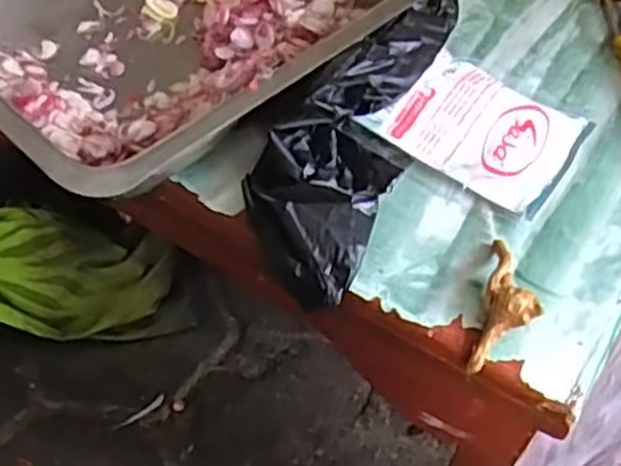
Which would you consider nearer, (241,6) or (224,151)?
(224,151)

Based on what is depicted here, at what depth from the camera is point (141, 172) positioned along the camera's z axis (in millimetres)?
375

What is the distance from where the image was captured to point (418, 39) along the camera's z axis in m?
0.450

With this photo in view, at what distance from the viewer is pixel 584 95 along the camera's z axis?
486 millimetres

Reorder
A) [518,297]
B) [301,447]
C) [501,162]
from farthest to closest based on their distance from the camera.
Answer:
[301,447] → [501,162] → [518,297]

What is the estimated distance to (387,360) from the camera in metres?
0.472

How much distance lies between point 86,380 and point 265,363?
17.1cm

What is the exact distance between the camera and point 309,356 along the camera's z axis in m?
0.760

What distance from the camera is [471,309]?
392 mm

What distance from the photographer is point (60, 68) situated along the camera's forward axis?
1.570ft

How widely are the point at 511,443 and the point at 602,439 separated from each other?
9.9cm

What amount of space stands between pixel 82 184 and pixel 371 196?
15.2 centimetres

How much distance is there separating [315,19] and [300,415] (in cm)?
38.9

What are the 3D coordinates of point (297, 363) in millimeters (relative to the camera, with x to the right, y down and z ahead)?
(-12, 129, 756)

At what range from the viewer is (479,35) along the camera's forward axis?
518mm

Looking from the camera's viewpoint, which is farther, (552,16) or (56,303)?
(56,303)

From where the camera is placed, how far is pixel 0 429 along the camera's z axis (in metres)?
0.710

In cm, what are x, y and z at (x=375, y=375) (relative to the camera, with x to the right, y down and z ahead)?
(4.1, 9.1, 48.6)

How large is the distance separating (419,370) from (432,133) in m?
0.142

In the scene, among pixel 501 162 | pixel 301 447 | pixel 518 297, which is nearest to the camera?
pixel 518 297

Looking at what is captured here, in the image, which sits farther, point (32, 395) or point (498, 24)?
point (32, 395)

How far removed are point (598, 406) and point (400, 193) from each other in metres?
0.196

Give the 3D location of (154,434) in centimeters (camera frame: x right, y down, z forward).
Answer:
(-14.4, 18.6, 71.4)
